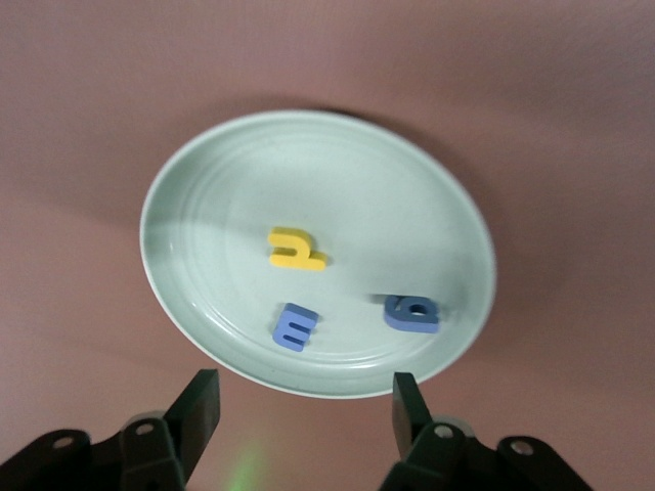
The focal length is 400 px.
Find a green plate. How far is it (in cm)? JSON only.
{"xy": [205, 205], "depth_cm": 22.8}
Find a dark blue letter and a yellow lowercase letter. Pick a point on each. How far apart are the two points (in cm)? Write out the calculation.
Dark blue letter: pixel (411, 312), depth ≈ 24.6 cm
Yellow lowercase letter: pixel (295, 250), depth ≈ 23.7 cm
Offset in the image plane ≈ 8.1 cm
Depth offset = 24.6 − 23.7 = 0.9 cm
Distance = √(offset in the image plane² + depth offset²) = √(8.1² + 0.9²) = 8.1 cm
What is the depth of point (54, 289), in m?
0.302
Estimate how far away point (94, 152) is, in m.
0.229
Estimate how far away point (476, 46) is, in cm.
17.1
